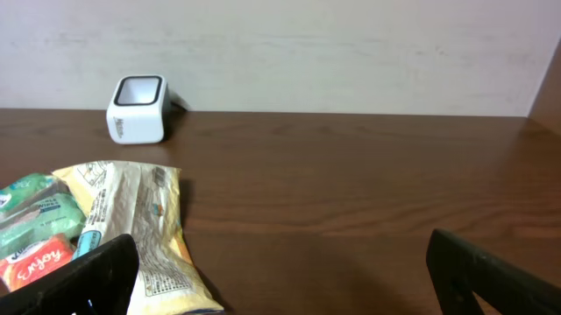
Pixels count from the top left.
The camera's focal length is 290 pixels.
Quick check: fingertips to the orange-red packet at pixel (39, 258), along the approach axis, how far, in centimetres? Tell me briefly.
The orange-red packet at pixel (39, 258) is 10.4 cm ahead.
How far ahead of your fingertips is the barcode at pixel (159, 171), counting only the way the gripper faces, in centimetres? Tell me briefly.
21.3 cm forward.
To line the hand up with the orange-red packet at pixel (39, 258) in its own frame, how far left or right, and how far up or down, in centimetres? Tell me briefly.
The gripper should go 19.8 cm left and 10.3 cm down.
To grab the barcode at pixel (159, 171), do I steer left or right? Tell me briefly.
Pretty sure it's left.
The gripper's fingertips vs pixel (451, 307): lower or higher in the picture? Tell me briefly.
In the picture, the gripper's fingertips appear higher than pixel (451, 307).
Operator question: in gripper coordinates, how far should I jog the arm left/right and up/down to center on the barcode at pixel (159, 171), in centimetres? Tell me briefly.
Move the gripper 13.7 cm left and 7.9 cm down.
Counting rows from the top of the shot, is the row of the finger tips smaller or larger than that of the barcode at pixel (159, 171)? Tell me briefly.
The row number is larger for the finger tips.
